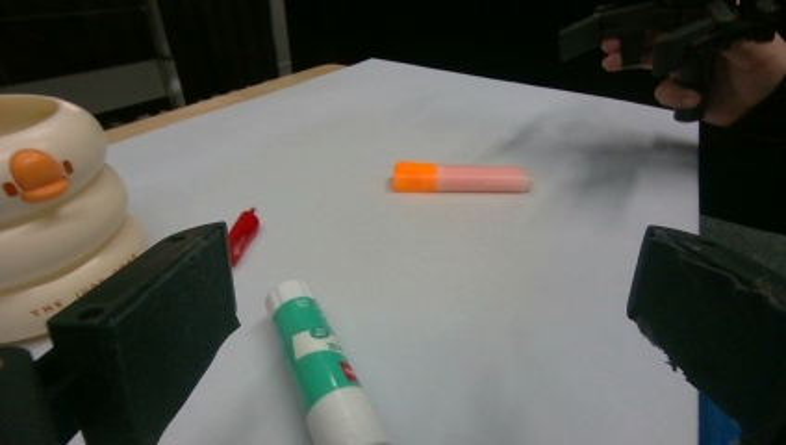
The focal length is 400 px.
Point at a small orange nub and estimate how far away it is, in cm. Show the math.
Position in the image: (414, 173)
Endpoints: (393, 177), (436, 177)
Size in pixels = 436 - 393 = 43 px
True size ≈ 3.5 cm
Depth = focal length · true size / size in pixels = 400 · 3.5 / 43 = 32.6 cm
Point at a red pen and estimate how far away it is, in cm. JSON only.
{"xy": [243, 230], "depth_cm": 27.0}
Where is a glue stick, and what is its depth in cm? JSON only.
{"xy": [342, 419], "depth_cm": 14.6}
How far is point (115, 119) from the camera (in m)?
1.981
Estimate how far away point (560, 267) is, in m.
0.260
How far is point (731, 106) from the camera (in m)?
0.353
